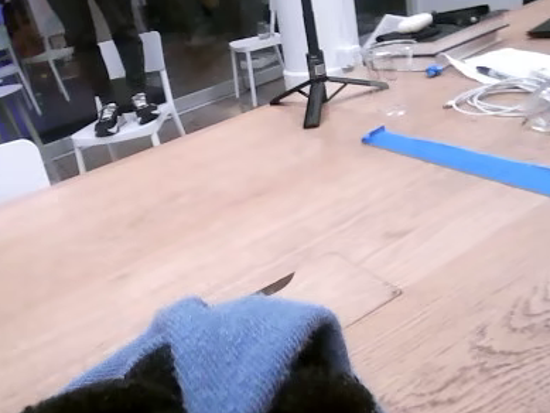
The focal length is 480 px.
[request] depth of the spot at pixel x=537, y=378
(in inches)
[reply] around 12.7in
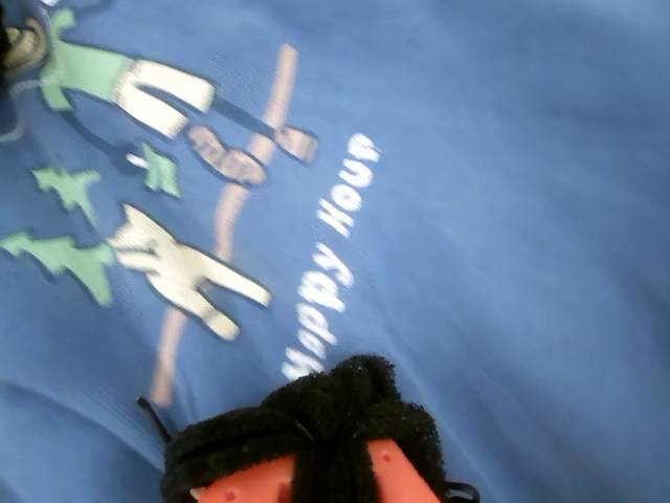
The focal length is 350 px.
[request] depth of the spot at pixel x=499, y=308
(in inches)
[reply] around 3.9in
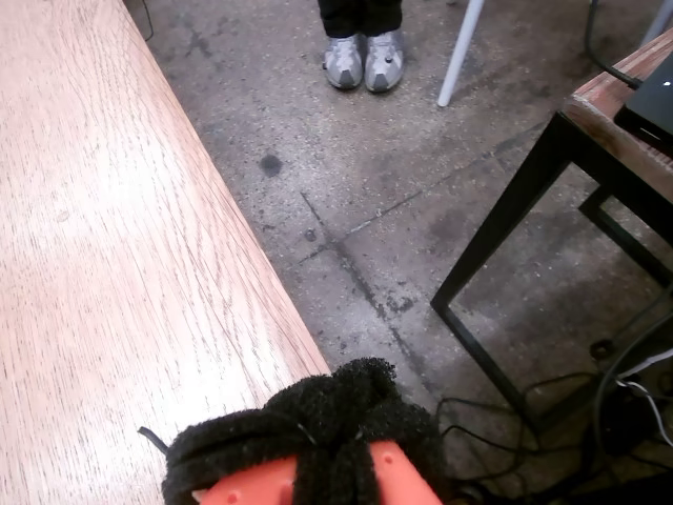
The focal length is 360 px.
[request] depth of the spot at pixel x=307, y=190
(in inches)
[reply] around 19.2in
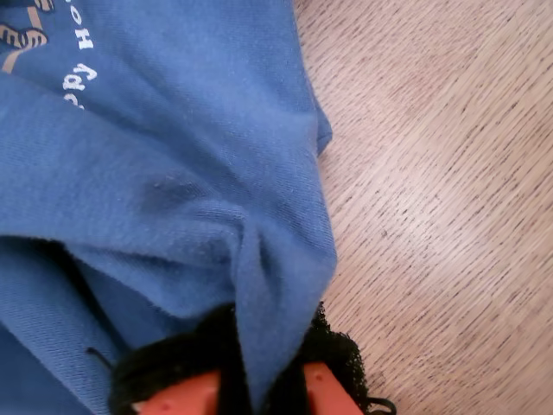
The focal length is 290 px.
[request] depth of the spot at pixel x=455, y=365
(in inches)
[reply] around 4.9in
